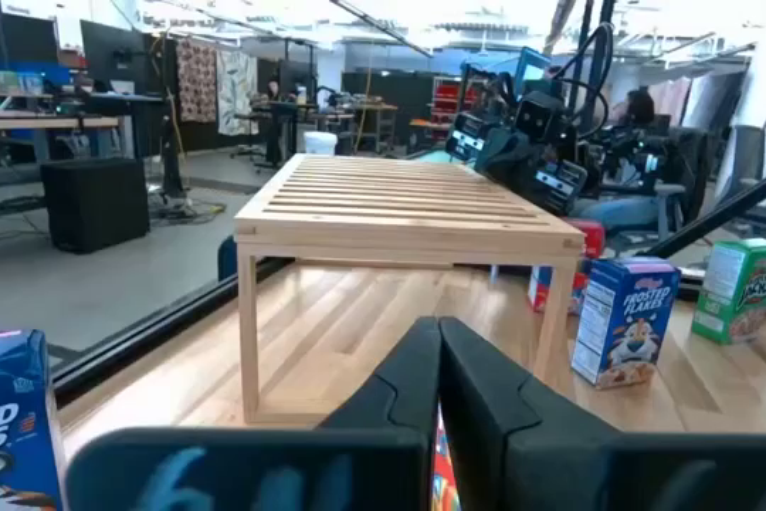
* **left or right the small blue cardboard cereal box near 631,288:** right
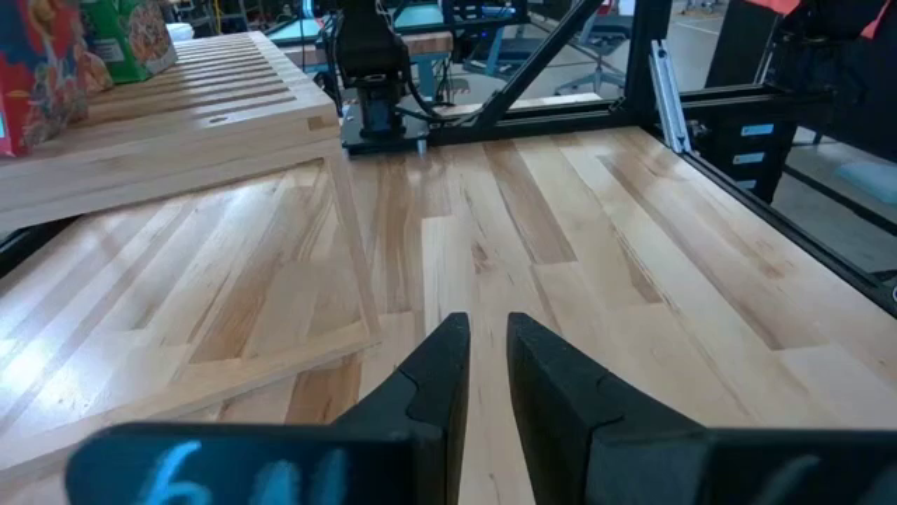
* **left or right the green cereal box near 126,34:** left
